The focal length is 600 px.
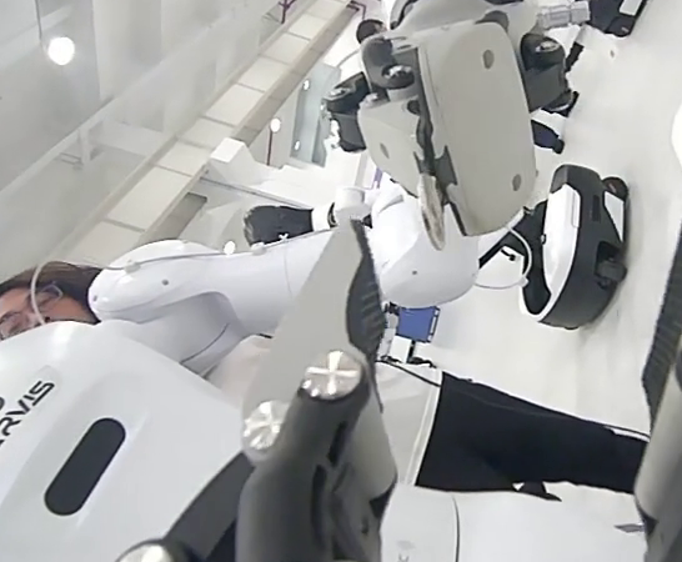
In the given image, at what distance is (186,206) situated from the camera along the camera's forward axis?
604.2 cm

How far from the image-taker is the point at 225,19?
20.683 ft

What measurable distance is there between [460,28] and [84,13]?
5370mm

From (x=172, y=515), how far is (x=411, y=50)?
0.366m

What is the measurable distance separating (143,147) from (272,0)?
2.224 meters

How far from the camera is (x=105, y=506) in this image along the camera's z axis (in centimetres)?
43.9

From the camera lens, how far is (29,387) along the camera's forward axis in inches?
18.43

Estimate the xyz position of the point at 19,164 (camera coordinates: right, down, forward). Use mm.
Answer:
(-2351, -893, 4969)

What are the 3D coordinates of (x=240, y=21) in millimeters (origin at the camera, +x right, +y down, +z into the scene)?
(-1032, -2755, 6462)

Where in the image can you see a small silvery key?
(434, 216)

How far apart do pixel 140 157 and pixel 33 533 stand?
19.950 ft

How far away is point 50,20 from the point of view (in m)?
4.584

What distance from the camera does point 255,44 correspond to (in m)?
6.850

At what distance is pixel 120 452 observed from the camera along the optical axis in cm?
46.5

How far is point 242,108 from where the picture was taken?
252.16 inches
